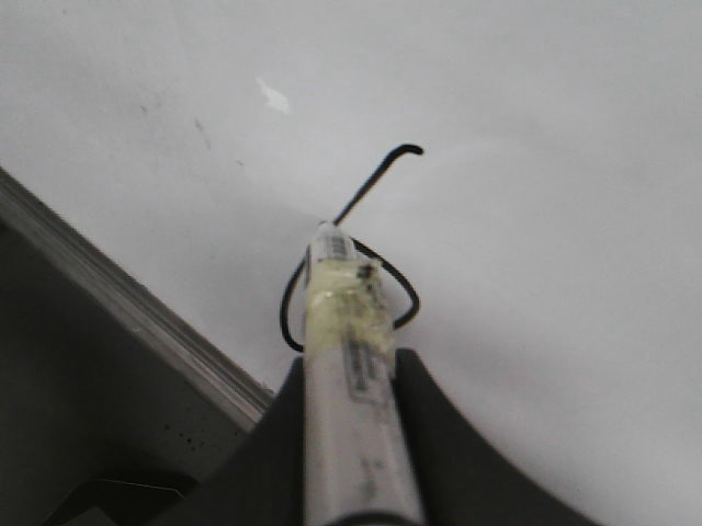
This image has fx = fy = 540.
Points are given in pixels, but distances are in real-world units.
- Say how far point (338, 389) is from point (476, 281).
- 8.7 centimeters.
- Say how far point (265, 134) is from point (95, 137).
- 7.6 centimeters.
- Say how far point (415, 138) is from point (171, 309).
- 11.7 centimeters.
